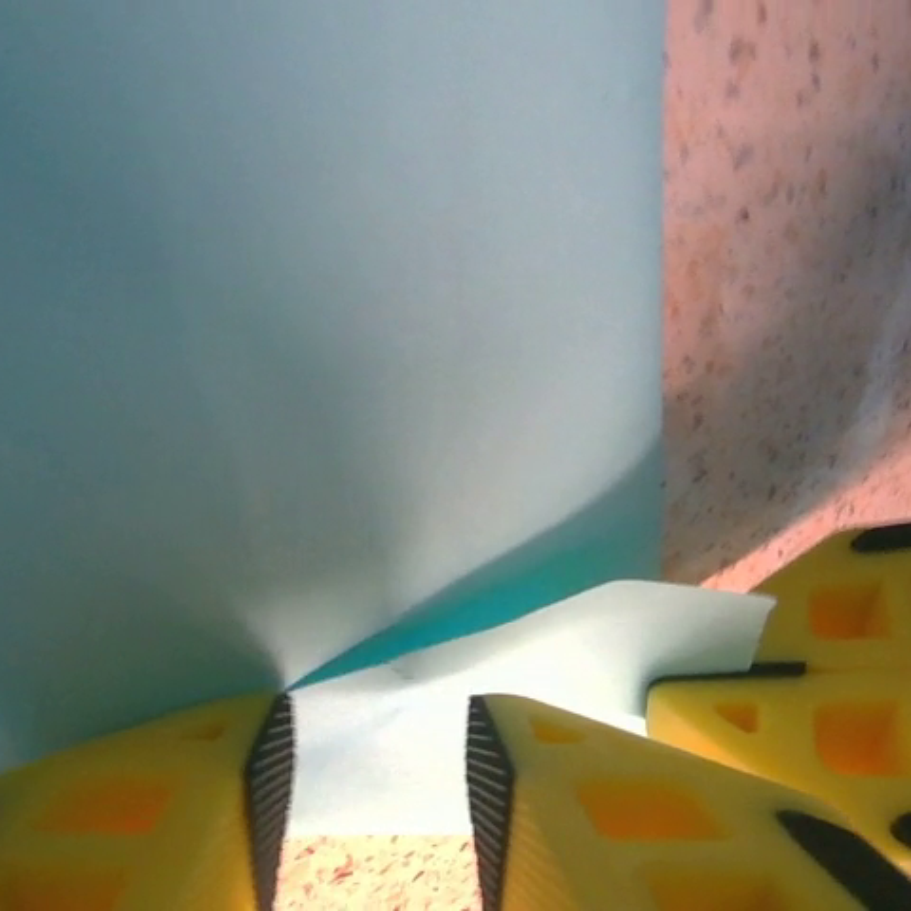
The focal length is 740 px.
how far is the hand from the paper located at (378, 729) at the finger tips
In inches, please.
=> 0.5 in
